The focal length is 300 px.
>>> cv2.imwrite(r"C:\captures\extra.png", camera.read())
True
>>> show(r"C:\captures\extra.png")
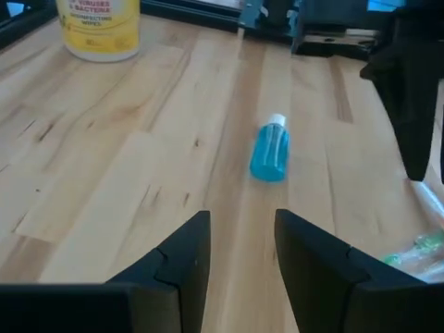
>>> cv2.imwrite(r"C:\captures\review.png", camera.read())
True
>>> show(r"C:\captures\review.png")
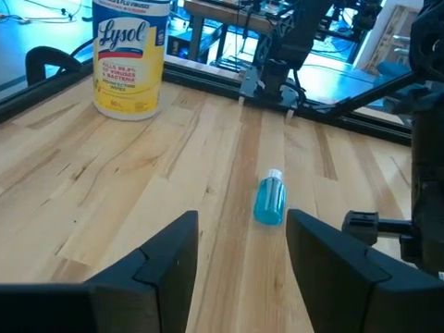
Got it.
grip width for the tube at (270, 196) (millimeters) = 36
